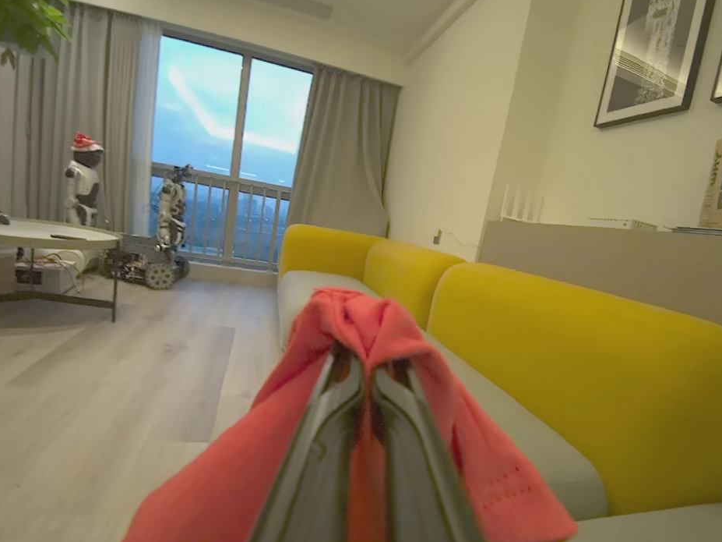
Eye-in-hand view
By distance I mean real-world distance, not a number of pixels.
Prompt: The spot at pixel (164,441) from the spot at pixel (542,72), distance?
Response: 232 cm

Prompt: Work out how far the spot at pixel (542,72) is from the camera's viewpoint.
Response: 199 cm

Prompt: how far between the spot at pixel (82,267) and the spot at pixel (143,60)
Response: 178 cm

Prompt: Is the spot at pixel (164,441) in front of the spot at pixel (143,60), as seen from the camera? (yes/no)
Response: yes

